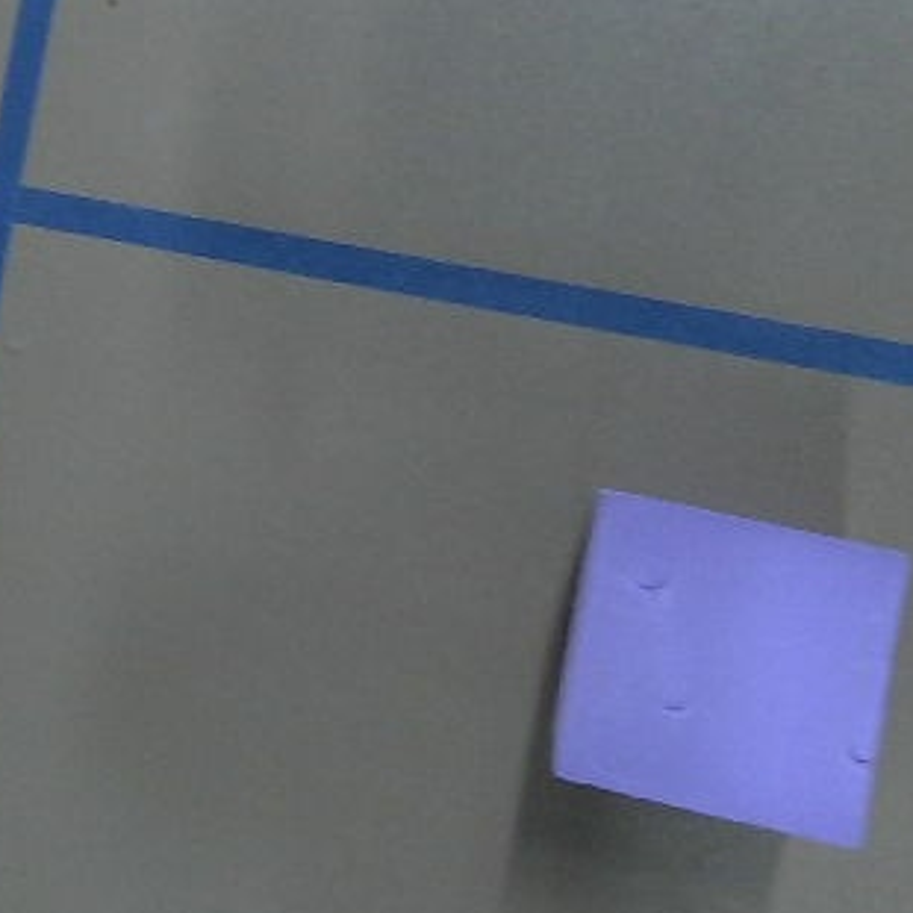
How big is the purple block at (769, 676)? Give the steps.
True span ≈ 6.3 cm
Edges: (573, 634), (884, 701)
Span in the image = sqrt((884 - 573)^2 + (701 - 634)^2) = 318 px
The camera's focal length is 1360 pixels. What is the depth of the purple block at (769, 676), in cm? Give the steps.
Depth = focal length * true span / span in the image = 1360 * 6.3 / 318 = 26.9 cm
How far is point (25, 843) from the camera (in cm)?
36.3
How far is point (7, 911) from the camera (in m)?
0.363
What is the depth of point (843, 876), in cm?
33.0
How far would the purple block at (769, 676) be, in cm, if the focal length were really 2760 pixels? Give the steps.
Depth = focal length * true span / span in the image = 2760 * 6.3 / 318 = 54.7 cm
